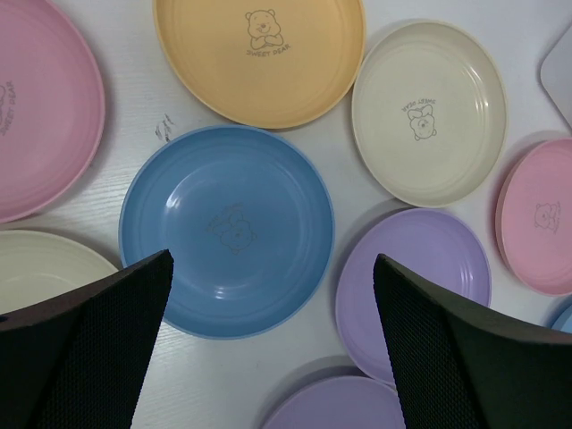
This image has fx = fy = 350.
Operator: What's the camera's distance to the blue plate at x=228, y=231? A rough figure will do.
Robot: 0.34 meters
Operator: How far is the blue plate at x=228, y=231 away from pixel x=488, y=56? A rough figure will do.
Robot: 0.35 meters
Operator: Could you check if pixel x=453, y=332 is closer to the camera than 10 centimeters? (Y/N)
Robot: Y
